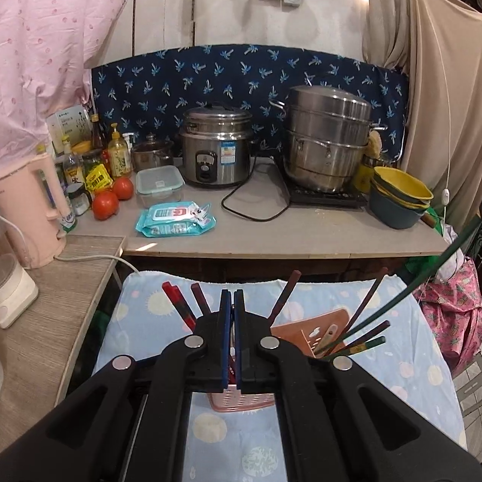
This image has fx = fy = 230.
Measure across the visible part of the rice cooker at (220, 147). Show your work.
Physical size ≈ 22.6 cm
Edge pixels: (182, 147), (251, 147)
Apparent size = 251 - 182 = 69 px
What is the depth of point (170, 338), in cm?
36.7
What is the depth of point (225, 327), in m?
0.094
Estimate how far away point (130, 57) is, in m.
0.698
